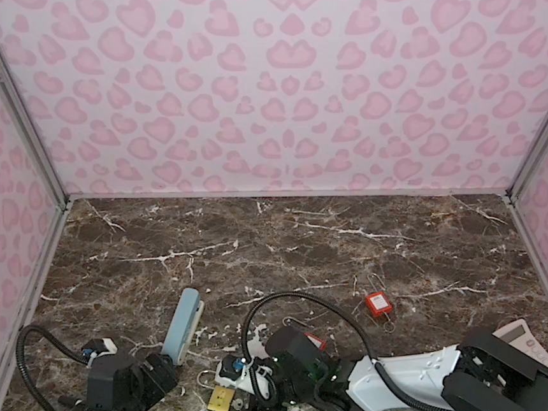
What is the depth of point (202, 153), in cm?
116.9
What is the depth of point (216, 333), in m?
0.982
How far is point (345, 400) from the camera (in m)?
0.667
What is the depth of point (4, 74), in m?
0.967
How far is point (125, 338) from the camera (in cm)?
97.5
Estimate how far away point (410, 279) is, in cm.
106.5
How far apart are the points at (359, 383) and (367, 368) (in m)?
0.024
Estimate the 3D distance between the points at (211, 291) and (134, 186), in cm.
39.6
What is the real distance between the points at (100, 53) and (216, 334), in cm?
62.3
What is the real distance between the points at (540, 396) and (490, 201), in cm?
81.2
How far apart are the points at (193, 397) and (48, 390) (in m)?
0.278
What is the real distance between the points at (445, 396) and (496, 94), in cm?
80.3
